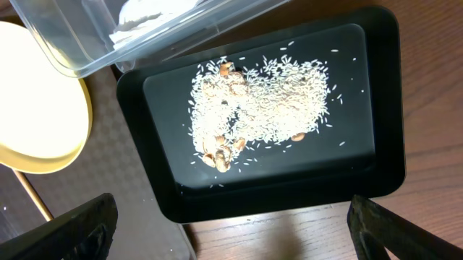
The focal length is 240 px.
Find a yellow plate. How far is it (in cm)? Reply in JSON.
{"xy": [45, 105], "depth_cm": 30.0}
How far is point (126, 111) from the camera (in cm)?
25.2
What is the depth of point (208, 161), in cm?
29.6
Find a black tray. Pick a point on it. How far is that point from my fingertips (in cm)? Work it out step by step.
Where the fingertips would meet: at (228, 215), depth ~ 9.5 cm
Black tray: at (323, 172), depth ~ 28.5 cm
Forward = object depth - fingertip depth = 28.5 - 9.5 = 19.0 cm
Right of the fingertips ~ 11.5 cm
Down from the fingertips ~ 1.8 cm
Total distance = sqrt(forward**2 + right**2 + down**2) = sqrt(19.0**2 + 11.5**2 + 1.8**2) = 22.3 cm
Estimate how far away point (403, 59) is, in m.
0.239
